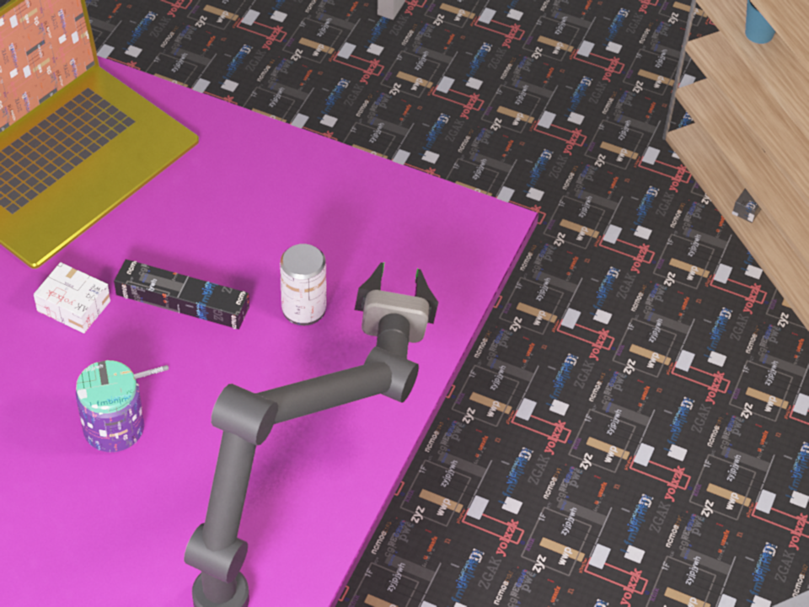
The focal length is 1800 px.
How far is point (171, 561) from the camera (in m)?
2.44
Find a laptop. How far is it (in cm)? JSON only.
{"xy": [69, 131], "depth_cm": 289.4}
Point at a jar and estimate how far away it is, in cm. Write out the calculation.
Position in the image: (109, 406)
Edges: (101, 362), (119, 451)
Span in pixels = √((119 − 101)² + (451 − 362)²) = 91 px
Real span ≈ 13.2 cm
Distance from the camera = focal length × real span ÷ span in pixels = 1800 × 13.2 ÷ 91 = 261.1 cm
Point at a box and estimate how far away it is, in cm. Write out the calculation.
Position in the image: (72, 298)
Edges: (43, 283), (101, 311)
Span in pixels = √((101 − 43)² + (311 − 283)²) = 64 px
Real span ≈ 9.5 cm
Distance from the camera = focal length × real span ÷ span in pixels = 1800 × 9.5 ÷ 64 = 267.2 cm
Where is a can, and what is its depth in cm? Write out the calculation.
Position in the image: (303, 284)
Edges: (281, 284), (325, 284)
Span in pixels = 325 − 281 = 44 px
Real span ≈ 6.4 cm
Distance from the camera = focal length × real span ÷ span in pixels = 1800 × 6.4 ÷ 44 = 261.8 cm
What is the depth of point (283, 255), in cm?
261.4
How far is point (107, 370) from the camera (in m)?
2.49
